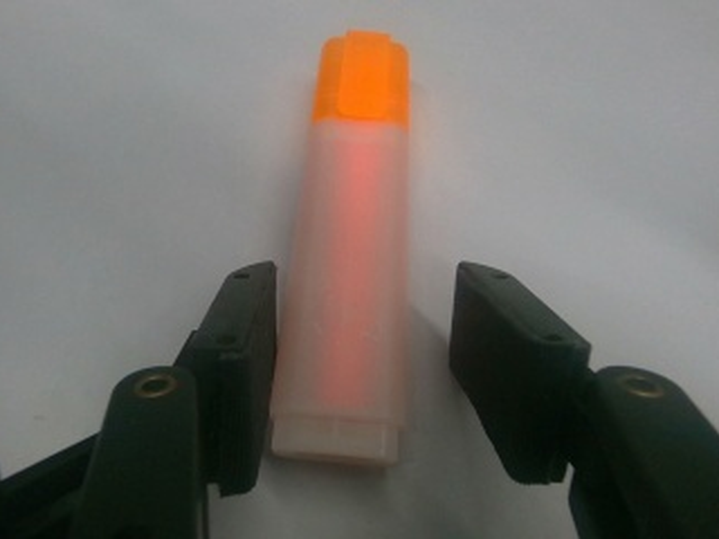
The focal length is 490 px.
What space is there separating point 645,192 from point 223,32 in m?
0.142

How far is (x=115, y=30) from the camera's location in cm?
16.2

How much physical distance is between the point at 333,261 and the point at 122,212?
62 mm

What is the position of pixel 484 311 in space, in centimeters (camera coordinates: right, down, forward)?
(2.0, 0.7, 8.1)

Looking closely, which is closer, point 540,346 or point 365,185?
point 540,346

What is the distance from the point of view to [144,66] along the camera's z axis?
15.4cm

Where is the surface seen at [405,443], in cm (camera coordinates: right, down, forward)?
(0.9, 3.6, 10.2)

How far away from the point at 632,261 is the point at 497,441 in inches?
2.97

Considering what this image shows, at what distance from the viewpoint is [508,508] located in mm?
97

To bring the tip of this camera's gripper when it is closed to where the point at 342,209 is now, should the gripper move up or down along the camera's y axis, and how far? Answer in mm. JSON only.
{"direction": "up", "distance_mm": 20}

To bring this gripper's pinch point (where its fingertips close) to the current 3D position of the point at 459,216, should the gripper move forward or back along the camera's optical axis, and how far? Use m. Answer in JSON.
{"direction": "forward", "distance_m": 0.020}

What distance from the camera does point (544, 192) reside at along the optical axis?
13.9 centimetres

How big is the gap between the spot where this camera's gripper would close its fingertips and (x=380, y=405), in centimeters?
2.8

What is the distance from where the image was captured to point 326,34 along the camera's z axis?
16.8 centimetres

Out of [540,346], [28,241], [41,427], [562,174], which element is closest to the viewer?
[540,346]

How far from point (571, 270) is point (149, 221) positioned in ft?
0.356

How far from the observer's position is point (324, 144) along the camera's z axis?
0.407ft

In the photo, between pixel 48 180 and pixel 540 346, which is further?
pixel 48 180

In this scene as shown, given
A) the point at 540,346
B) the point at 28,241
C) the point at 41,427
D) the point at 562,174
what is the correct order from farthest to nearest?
the point at 562,174 > the point at 28,241 > the point at 41,427 > the point at 540,346

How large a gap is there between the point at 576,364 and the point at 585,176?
0.302 ft

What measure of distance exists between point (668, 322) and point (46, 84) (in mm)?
188

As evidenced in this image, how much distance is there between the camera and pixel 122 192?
128mm

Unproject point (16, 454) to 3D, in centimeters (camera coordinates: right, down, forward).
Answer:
(-6.8, 3.7, 9.0)

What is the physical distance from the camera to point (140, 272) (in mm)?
116

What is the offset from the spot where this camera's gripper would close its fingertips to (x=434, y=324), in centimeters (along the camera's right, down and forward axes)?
(1.9, 0.6, 0.3)

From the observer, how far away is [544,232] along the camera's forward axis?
5.20 inches
